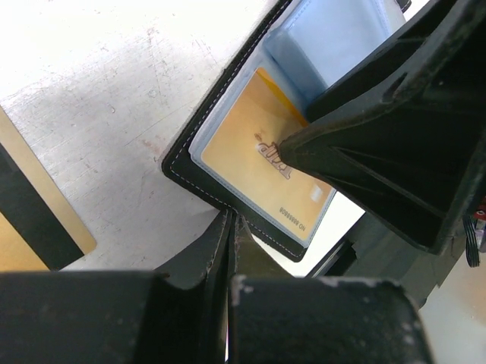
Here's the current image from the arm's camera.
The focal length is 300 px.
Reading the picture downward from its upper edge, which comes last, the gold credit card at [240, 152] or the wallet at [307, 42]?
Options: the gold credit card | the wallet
the gold credit card
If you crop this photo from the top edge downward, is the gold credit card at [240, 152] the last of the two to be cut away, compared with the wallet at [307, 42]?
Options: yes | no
yes
